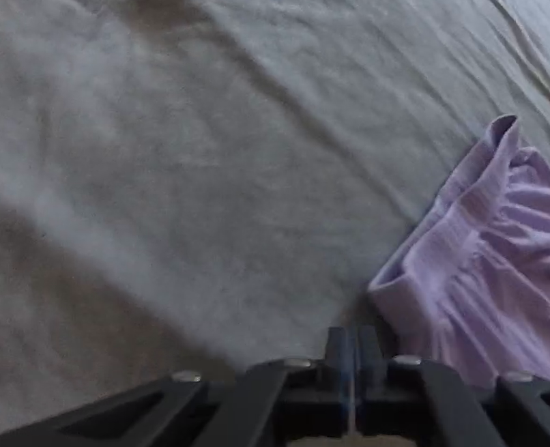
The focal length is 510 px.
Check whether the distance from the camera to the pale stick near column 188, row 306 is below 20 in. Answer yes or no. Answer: I don't see a pale stick.
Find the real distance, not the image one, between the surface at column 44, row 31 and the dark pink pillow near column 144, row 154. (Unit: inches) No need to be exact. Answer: This image doesn't seem to have a dark pink pillow in it.
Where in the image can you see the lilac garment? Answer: column 518, row 254
